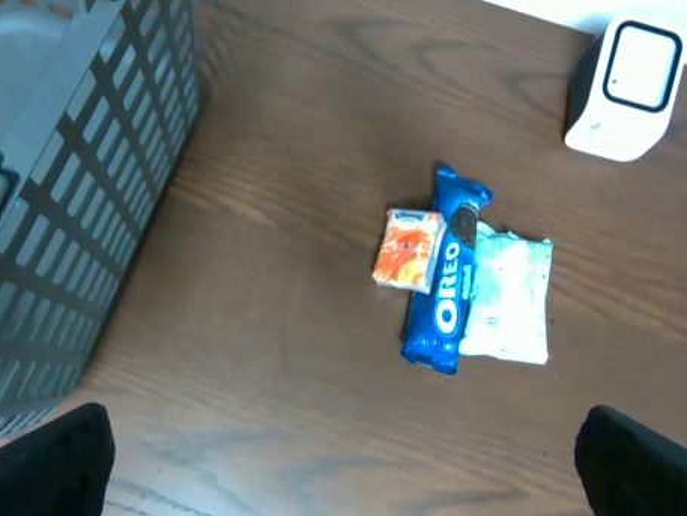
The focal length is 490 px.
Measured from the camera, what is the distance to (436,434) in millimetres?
442

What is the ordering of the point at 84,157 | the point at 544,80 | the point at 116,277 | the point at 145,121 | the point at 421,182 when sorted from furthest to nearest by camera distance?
the point at 544,80
the point at 421,182
the point at 116,277
the point at 145,121
the point at 84,157

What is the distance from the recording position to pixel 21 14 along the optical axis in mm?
466

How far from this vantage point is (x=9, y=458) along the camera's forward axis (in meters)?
0.071

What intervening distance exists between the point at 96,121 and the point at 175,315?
22.3 cm

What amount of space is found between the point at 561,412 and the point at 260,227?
0.336m

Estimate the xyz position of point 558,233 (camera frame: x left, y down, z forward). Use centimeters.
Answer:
(-22.4, -2.5, 51.0)

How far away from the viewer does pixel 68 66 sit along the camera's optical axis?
223 mm

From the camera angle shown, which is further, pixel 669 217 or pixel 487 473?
pixel 669 217

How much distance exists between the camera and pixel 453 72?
54.7 cm

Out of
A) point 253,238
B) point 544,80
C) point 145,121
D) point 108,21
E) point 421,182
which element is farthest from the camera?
point 544,80

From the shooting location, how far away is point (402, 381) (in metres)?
0.451

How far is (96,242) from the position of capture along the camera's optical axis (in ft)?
1.050

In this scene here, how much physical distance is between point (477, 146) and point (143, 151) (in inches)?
13.42

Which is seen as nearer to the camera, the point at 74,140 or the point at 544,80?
the point at 74,140

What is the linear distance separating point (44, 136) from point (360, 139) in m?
0.341

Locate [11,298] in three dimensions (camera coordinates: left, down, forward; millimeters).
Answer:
(163, 20, 237)

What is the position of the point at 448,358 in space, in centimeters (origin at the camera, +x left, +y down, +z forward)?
(-9.4, 9.0, 43.8)

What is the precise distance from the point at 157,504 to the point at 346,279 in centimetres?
25.2

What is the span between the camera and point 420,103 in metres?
0.531

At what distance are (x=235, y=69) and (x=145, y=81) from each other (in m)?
0.229

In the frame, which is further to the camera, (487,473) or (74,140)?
(487,473)

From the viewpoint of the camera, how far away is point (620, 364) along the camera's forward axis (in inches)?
18.87
